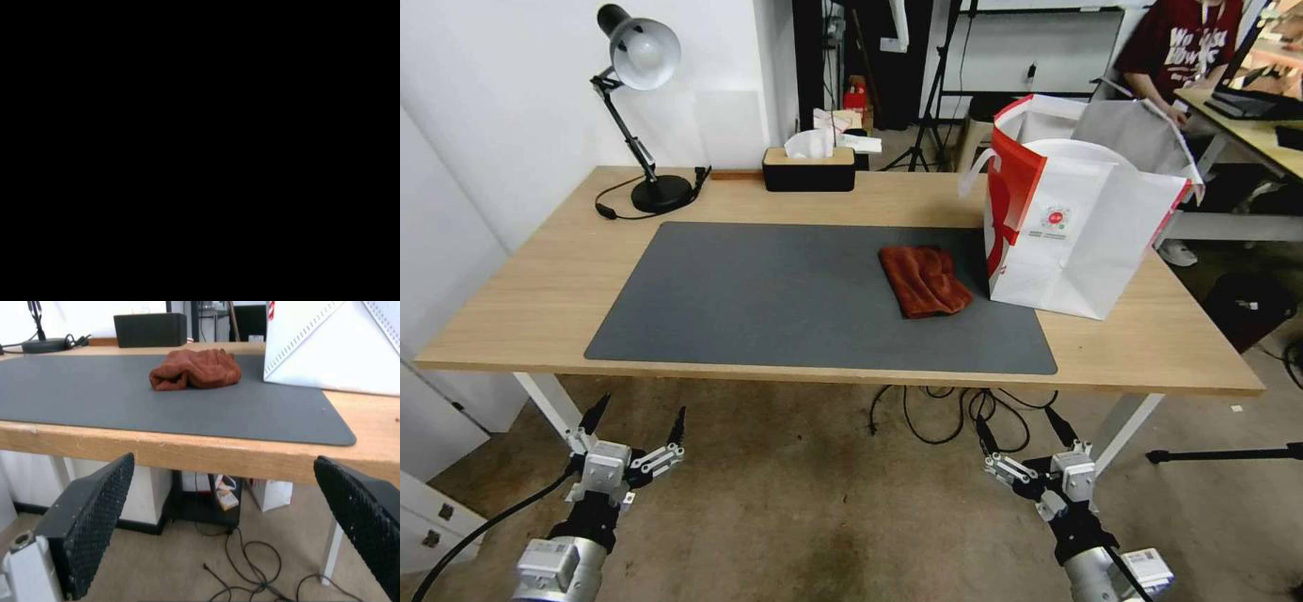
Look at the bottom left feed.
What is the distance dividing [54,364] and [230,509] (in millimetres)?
902

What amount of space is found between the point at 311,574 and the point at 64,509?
1.117m

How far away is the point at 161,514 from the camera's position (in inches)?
48.76

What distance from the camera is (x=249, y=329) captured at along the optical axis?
249.4 centimetres

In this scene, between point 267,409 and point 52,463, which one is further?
point 52,463

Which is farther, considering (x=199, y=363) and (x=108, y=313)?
(x=108, y=313)

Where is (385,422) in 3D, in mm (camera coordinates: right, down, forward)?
(185, -21, 217)

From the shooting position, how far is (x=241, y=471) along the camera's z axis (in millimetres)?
192

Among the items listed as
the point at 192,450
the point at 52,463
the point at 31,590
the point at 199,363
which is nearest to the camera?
the point at 31,590

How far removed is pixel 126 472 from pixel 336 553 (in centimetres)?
103.6

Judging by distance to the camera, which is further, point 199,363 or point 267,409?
point 199,363

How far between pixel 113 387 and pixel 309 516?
1.198 m

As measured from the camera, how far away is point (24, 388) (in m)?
0.371

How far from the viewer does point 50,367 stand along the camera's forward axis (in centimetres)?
53.2

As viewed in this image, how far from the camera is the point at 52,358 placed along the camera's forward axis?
25.17 inches

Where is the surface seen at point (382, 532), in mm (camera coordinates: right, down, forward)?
(64, 21, 76)

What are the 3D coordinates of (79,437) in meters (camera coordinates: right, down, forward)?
(-0.121, -0.010, 0.223)

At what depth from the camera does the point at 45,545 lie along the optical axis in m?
0.067

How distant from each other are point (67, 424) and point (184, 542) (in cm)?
100.5

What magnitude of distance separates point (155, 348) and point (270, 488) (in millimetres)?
840

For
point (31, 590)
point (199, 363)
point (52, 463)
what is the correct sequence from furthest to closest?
1. point (52, 463)
2. point (199, 363)
3. point (31, 590)

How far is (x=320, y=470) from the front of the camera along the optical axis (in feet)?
0.378

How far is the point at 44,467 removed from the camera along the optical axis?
1258 millimetres
